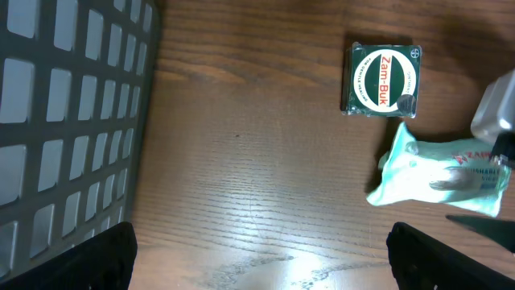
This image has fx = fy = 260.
Check the distance from my fingertips to the green Zam-Buk tin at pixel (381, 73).
1) 7.9 in 2) 4.5 in

1

Check the distance from my fingertips to the pale green wipes pack.
1) 8.1 in 2) 2.1 in 3) 4.1 in 4) 15.8 in

1

